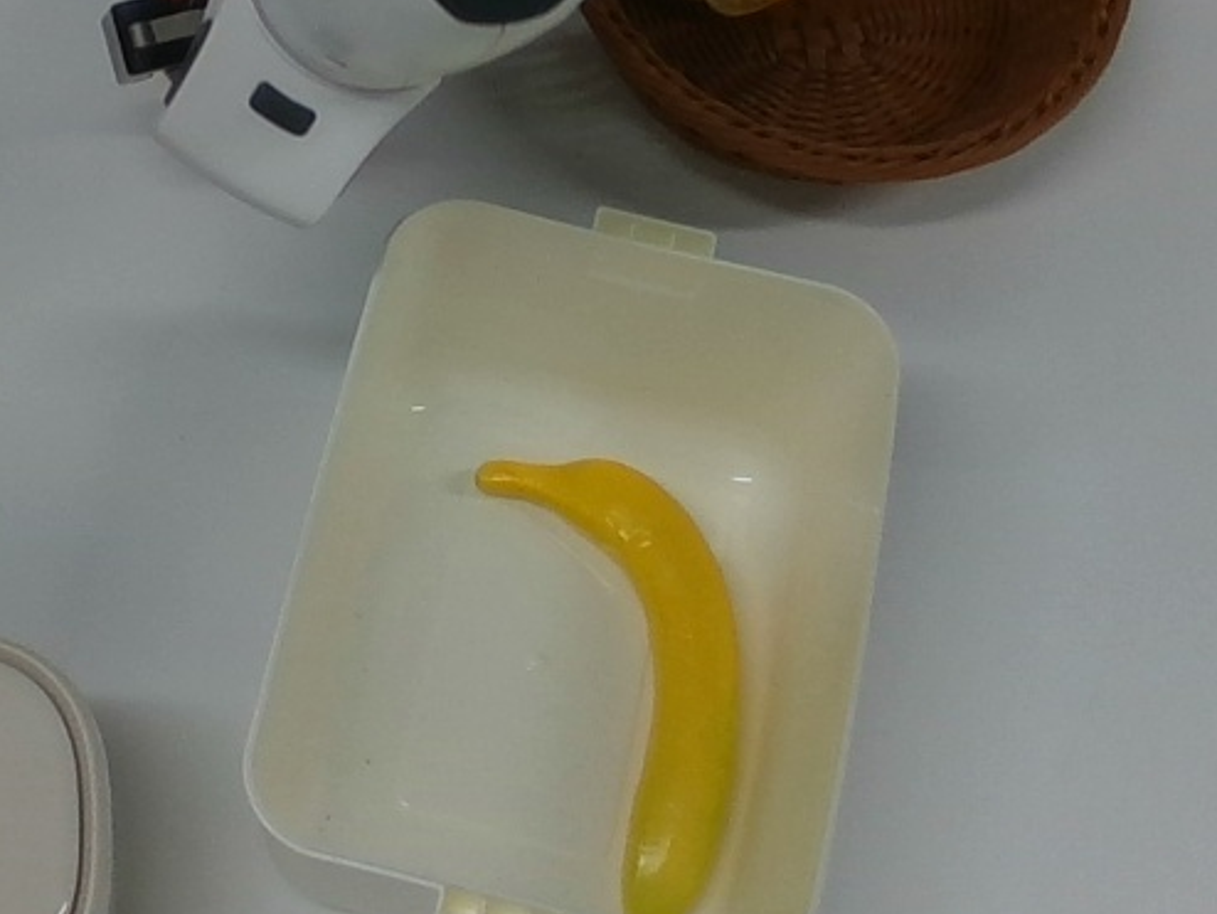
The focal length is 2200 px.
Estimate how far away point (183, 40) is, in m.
0.861
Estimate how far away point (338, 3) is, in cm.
60.9
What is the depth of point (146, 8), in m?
0.803
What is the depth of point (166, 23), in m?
0.803
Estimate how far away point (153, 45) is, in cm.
80.4
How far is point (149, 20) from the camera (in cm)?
80.1
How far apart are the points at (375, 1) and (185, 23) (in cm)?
22.6
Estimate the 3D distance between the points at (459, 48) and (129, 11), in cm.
23.1
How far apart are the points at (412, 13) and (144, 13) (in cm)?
23.9
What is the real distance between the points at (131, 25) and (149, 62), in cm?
1.5
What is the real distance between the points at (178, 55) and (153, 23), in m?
0.053
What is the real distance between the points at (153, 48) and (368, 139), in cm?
12.7
